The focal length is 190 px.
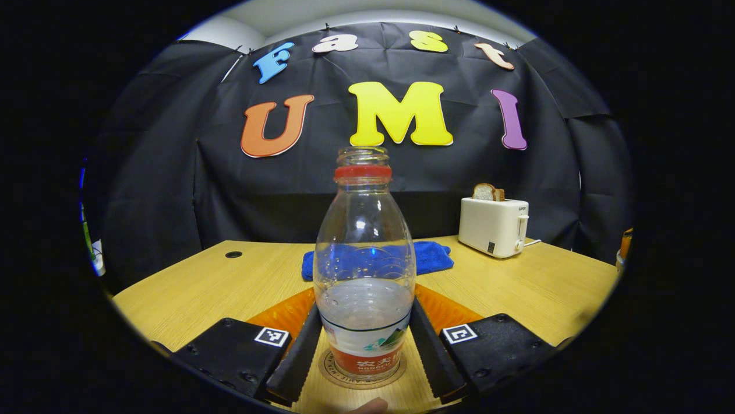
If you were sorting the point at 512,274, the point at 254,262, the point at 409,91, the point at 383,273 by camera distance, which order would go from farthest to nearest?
the point at 409,91 > the point at 254,262 > the point at 512,274 > the point at 383,273

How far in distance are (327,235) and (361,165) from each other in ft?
0.146

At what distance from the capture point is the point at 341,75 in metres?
0.536

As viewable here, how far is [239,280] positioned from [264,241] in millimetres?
307

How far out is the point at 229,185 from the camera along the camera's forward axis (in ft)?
1.769

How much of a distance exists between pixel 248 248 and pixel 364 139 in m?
0.525

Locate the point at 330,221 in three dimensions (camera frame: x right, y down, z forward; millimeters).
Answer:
(-19, 9, 96)

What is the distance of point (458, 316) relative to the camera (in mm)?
83

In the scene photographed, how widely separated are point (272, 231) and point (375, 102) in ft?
1.978

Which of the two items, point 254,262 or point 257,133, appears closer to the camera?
point 254,262

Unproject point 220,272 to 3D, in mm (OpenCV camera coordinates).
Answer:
(-334, 165, 300)

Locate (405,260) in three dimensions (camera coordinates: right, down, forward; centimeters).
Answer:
(2.0, 3.2, 9.3)

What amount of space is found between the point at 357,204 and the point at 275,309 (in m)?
0.095

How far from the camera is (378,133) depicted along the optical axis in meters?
0.546

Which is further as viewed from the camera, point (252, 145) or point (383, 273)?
point (252, 145)

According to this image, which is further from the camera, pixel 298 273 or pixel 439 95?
pixel 439 95

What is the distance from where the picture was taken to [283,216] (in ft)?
1.833

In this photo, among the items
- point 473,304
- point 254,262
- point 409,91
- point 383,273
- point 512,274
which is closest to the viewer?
point 383,273

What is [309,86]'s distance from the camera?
55.2 centimetres

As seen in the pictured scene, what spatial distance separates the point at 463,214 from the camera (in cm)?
53.1

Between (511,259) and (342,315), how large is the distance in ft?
1.580

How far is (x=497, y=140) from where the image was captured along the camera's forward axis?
55.5 centimetres

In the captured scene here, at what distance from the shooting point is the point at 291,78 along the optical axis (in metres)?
0.552
